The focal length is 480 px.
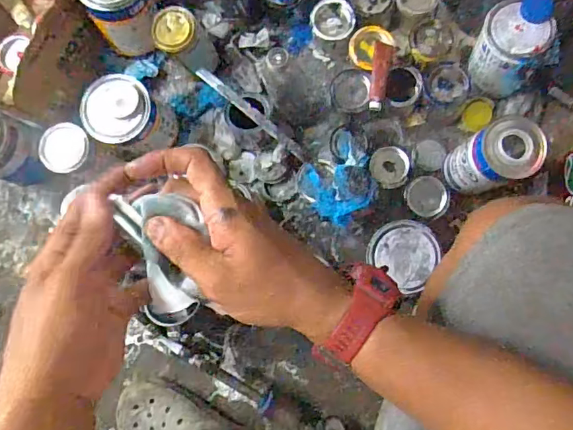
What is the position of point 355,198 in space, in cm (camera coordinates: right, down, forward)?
(9.2, -2.3, 63.3)

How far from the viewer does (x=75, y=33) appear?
2.657ft

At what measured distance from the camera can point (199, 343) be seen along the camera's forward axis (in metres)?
0.805

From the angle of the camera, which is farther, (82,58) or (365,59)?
(82,58)

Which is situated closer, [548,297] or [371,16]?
[548,297]

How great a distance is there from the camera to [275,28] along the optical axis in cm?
82.1

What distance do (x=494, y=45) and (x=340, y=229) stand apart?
1.218 ft

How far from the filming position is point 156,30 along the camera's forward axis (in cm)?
74.8

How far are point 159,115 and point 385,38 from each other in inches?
15.90

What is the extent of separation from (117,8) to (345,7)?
360 mm

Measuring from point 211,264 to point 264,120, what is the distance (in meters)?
0.484

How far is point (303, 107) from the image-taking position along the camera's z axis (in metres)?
0.842

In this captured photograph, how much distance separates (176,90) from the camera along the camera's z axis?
33.48 inches

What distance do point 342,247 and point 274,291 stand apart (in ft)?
1.623

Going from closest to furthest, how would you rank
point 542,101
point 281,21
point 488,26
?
point 488,26 < point 542,101 < point 281,21

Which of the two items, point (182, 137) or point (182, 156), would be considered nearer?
point (182, 156)

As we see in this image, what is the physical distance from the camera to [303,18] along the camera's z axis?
812mm

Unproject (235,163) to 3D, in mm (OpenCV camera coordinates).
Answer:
(-85, -90, 835)

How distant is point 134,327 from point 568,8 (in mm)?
831

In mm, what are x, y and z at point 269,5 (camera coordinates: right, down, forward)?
(-27, -351, 803)

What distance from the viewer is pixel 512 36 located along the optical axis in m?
0.651

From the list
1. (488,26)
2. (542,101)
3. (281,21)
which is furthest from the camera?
(281,21)

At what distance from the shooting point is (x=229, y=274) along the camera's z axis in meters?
0.317
